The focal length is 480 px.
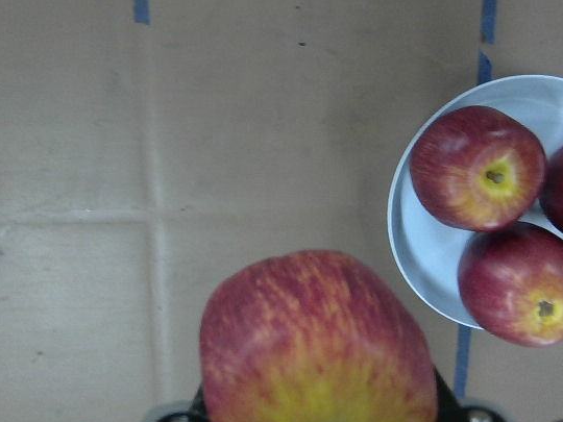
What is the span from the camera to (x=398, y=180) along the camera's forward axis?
0.338m

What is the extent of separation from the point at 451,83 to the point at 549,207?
0.348 feet

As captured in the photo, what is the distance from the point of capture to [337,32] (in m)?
0.326

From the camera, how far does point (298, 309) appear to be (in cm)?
11.6

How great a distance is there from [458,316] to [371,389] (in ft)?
0.895

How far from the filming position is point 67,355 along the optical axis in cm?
37.4

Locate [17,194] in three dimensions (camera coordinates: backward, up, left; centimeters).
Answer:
(-34.6, 1.2, 18.9)

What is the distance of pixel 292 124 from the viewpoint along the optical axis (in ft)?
1.114

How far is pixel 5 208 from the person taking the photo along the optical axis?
348 millimetres

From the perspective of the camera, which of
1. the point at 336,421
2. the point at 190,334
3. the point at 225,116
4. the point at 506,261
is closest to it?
the point at 336,421

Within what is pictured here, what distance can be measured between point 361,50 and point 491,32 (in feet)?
0.296

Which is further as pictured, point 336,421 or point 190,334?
point 190,334

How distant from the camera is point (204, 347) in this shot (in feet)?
0.414

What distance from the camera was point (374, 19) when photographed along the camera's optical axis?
325 mm

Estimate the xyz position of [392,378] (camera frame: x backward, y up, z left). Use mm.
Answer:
(-111, -38, -25)

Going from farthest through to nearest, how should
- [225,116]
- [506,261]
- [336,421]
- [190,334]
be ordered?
[190,334] → [225,116] → [506,261] → [336,421]

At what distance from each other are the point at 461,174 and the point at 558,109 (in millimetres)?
118

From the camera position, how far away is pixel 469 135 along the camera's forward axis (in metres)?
0.279

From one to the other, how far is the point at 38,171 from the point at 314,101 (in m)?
0.202

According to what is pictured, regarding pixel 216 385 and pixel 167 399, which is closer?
pixel 216 385

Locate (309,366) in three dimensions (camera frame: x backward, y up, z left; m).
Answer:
(-0.109, -0.035, -0.006)

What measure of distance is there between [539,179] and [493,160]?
31 mm

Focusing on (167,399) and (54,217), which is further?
(167,399)
